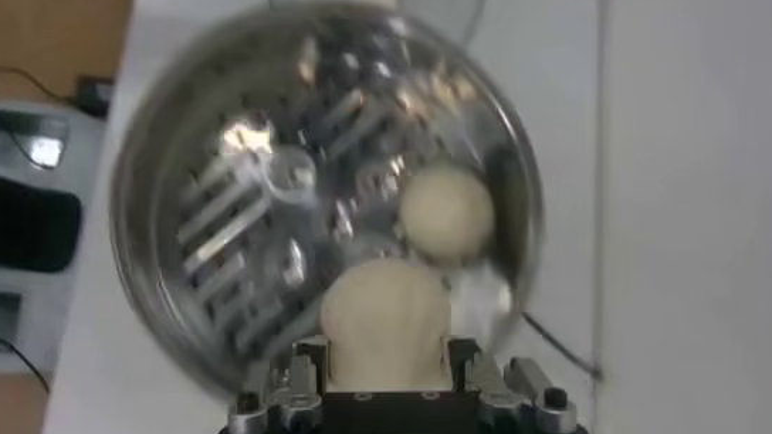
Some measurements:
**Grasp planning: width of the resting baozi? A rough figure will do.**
8 cm

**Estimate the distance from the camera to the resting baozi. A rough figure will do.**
35 cm

